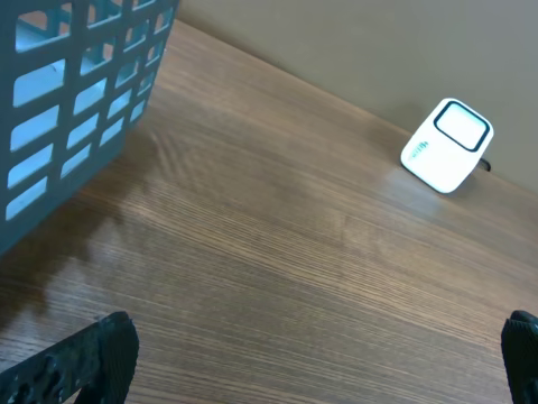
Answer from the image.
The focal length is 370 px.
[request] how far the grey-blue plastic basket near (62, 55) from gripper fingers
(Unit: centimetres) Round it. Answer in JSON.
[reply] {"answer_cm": 14}
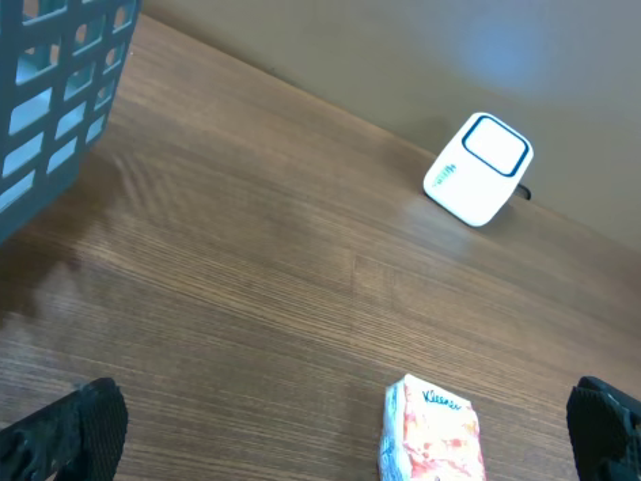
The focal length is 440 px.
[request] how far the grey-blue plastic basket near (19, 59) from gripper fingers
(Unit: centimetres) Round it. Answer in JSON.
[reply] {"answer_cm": 16}
